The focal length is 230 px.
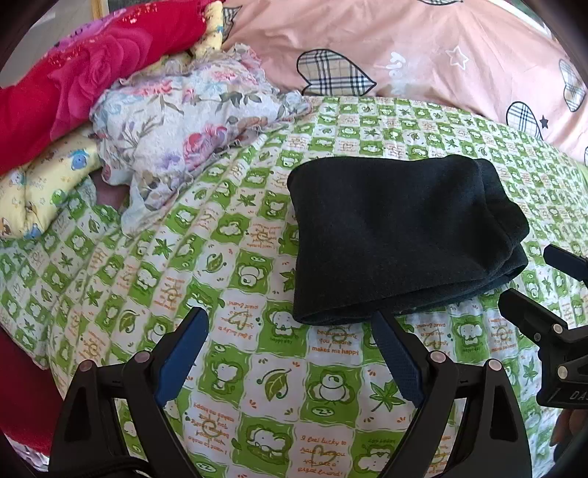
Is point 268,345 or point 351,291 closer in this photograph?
point 351,291

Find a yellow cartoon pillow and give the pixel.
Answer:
(37, 184)

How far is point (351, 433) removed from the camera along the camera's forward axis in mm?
108

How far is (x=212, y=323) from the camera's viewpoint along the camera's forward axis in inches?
7.07

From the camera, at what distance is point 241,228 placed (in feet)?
0.820

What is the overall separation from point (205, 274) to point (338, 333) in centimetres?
13.6

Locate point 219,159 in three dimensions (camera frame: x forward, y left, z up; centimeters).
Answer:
(34.0, 11.3, 14.4)

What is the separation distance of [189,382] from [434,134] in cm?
50.3

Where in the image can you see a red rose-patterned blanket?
[74,74]

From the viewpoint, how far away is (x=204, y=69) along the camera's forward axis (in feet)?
1.057

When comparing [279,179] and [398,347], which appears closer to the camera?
[398,347]

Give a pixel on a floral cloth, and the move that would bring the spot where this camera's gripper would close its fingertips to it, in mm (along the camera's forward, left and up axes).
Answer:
(184, 125), offset (168, 168, 230)

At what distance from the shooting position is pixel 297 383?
0.458 feet

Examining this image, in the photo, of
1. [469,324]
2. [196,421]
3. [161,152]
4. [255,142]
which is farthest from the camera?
[255,142]

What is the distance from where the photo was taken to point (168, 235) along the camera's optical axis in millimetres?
242

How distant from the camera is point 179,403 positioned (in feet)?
0.431

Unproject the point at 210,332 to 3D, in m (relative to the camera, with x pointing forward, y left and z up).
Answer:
(0.174, 0.066, -0.072)

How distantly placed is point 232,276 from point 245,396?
0.112 m

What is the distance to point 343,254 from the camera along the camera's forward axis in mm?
144

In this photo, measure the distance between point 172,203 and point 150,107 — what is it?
16.7cm
